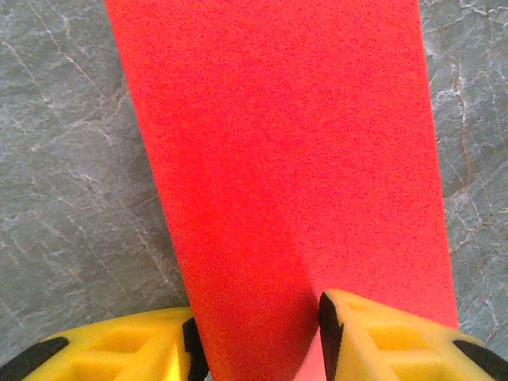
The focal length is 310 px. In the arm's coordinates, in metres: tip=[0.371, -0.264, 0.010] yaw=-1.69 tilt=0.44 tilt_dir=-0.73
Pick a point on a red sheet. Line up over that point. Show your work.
Red sheet: at (284, 114)
Going straight down, the gripper lands at: (254, 306)
Gap right in the image ≈ 0.008 m
Gap up in the image ≈ 0.056 m
Image right, in the arm's axes = (cos(yaw), sin(yaw)) = (cos(-1.69), sin(-1.69)) = (-0.119, -0.993)
Image up, in the arm's axes = (-sin(yaw), cos(yaw)) = (0.993, -0.119)
Move = gap right × image right + gap up × image up = 0.008 × (-0.119, -0.993) + 0.056 × (0.993, -0.119) = (0.055, -0.015) m
Target = tip + move = (0.371, -0.264) + (0.055, -0.015) = (0.426, -0.279) m
Distance to move = √(0.055² + (-0.015)²) = 0.057 m
Lined up already (within 0.02 m)? 0.057 ≥ 0.02, so no
